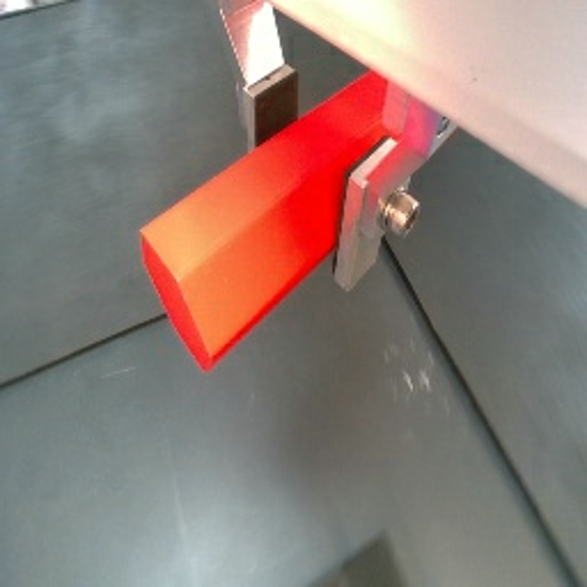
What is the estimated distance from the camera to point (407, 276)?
35.6cm

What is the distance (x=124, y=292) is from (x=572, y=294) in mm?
368

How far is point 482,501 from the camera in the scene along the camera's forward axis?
0.907 feet

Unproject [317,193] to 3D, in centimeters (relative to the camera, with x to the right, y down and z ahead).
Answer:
(1.0, -2.6, 12.1)

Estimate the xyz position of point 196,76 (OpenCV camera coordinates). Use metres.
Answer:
(-0.080, -0.145, 0.315)

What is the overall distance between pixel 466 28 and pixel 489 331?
28.0 centimetres

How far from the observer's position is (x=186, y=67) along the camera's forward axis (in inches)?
12.30

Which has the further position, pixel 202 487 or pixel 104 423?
pixel 104 423

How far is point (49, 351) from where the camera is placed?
321mm

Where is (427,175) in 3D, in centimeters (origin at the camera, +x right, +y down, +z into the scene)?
(13.9, -8.9, 35.2)

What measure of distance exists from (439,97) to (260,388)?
0.269 metres

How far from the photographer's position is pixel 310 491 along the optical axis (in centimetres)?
28.1

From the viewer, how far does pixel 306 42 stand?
13.16 inches

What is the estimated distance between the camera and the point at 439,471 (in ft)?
0.939

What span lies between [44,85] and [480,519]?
1.406ft

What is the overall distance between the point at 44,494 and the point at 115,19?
0.294 m

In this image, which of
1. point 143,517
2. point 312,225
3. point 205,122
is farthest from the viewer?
point 205,122

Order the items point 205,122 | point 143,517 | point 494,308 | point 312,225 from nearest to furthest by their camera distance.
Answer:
point 312,225 < point 143,517 < point 494,308 < point 205,122

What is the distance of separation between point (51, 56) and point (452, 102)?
33.2cm

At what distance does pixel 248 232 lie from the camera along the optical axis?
10.6 cm

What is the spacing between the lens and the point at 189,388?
318 mm

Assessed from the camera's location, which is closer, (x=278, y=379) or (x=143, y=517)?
(x=143, y=517)
